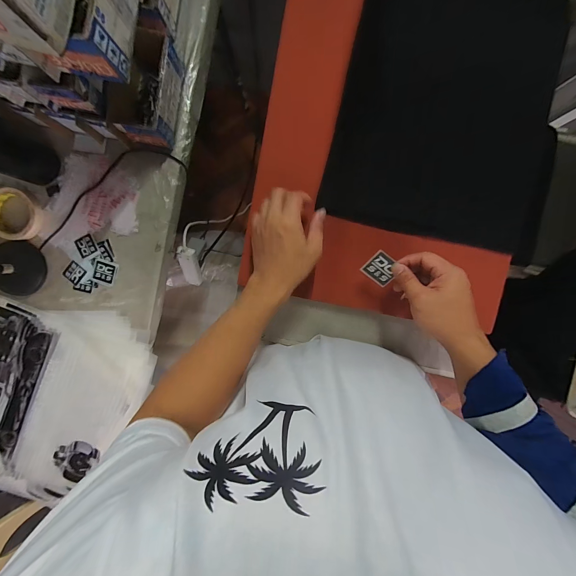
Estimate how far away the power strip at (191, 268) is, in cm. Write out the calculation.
Endpoints: (183, 246), (195, 286)
Physical span ≈ 10.1 cm
Span in the image = sqrt((195 - 183)^2 + (286 - 246)^2) = 42 px
Focal length ≈ 280 px
Depth = focal length * physical span / span in the image = 280 * 10.1 / 42 = 67.3 cm
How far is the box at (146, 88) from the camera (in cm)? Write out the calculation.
Endpoints: (153, 29), (135, 142)
Physical span ≈ 20.3 cm
Span in the image = sqrt((153 - 135)^2 + (142 - 29)^2) = 114 px
Depth = focal length * physical span / span in the image = 280 * 20.3 / 114 = 49.9 cm
